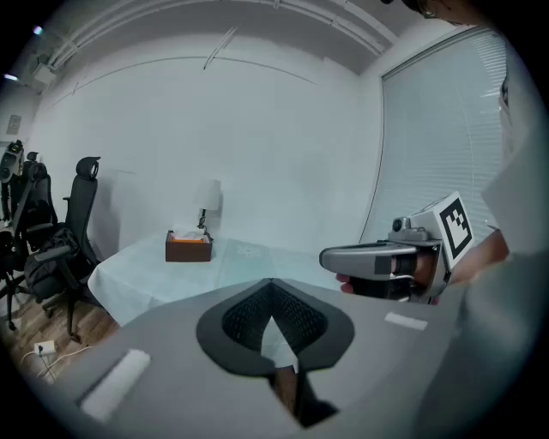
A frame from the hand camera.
- Give the pixel coordinates of the tissue box. (Use N/A if it's out of view.)
- column 189, row 246
